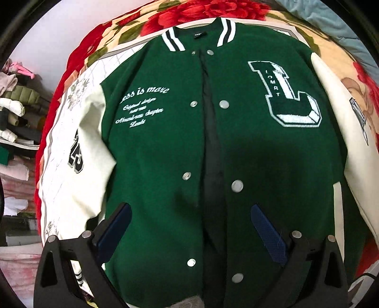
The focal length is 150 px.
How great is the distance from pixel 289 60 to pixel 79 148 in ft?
1.517

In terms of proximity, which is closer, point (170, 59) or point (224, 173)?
point (224, 173)

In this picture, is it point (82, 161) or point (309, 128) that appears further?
point (82, 161)

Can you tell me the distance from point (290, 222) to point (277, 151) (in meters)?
0.090

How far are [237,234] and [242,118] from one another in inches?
5.66

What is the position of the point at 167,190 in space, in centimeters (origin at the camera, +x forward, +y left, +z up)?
(18.7, 3.0, -3.9)

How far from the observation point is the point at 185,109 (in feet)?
0.672

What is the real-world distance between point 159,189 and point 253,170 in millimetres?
123

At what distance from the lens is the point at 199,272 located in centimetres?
14.9

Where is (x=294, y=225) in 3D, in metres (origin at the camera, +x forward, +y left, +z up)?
(0.129, -0.126, -0.077)

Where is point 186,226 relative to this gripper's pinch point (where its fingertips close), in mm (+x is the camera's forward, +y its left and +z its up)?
(37, 4, -46)

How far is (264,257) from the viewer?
0.127 meters

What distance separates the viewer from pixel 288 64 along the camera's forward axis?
0.531 ft

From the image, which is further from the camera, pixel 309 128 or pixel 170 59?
pixel 170 59

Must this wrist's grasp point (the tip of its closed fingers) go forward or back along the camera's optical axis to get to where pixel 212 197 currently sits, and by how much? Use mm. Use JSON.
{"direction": "forward", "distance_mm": 41}

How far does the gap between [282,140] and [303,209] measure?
3.55 inches

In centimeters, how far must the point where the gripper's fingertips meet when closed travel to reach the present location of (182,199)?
5.1

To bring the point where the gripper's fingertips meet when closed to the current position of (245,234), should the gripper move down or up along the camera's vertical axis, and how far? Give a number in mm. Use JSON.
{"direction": "down", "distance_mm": 50}

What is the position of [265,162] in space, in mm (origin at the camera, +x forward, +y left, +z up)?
(156, -90, -1)

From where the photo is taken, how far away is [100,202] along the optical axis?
0.209 meters

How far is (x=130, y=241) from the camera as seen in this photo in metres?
0.182

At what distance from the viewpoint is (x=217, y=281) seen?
14.4cm

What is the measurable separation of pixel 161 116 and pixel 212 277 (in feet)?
0.811

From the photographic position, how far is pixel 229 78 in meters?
0.190

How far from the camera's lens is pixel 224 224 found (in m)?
0.160
